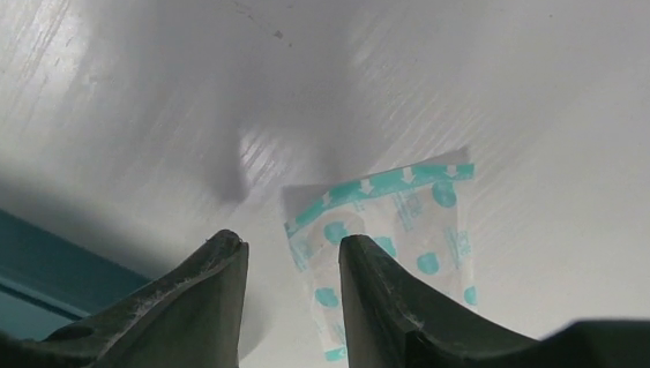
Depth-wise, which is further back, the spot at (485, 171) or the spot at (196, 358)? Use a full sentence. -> Comparing how far the spot at (485, 171) and the spot at (196, 358) are from the camera, the farther is the spot at (485, 171).
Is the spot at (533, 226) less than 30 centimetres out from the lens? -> Yes.
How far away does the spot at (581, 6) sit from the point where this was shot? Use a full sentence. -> From the lens, the spot at (581, 6) is about 14.0 centimetres away.
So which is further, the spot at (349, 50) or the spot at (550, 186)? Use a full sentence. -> Measured from the camera, the farther of the spot at (349, 50) and the spot at (550, 186) is the spot at (550, 186).
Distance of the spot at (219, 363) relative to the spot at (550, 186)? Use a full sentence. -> The spot at (219, 363) lies at a distance from the spot at (550, 186) of about 12.8 centimetres.
